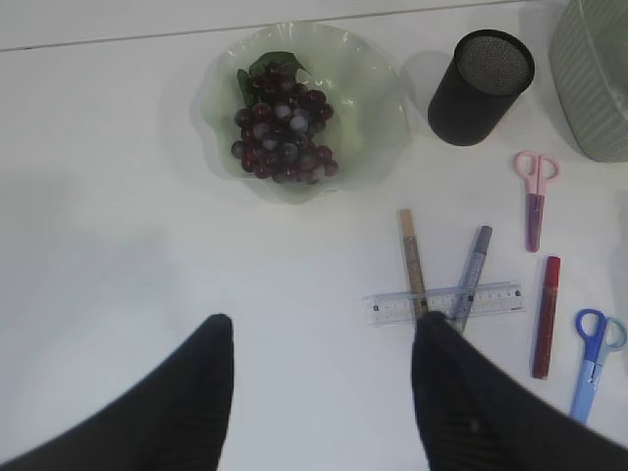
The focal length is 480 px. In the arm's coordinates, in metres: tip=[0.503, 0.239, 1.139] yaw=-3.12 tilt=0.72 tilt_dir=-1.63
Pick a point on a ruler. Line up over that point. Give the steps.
Ruler: at (497, 298)
Going straight down, the gripper lands at: (290, 381)
Offset right in the image: about 0.214 m
Offset up in the image: about 0.084 m
Image right, in the arm's axes = (cos(yaw), sin(yaw)) = (cos(-3.12), sin(-3.12)) = (-1.000, -0.022)
Image up, in the arm's axes = (-sin(yaw), cos(yaw)) = (0.022, -1.000)
Move = offset right * image right + offset up * image up = 0.214 * (-1.000, -0.022) + 0.084 * (0.022, -1.000) = (-0.212, -0.089) m
Target = tip + move = (0.503, 0.239) + (-0.212, -0.089) = (0.291, 0.150) m
Distance to move = sqrt((-0.212)^2 + (-0.089)^2) = 0.230 m
Already lined up (within 0.02 m)? 0.230 >= 0.02, so no
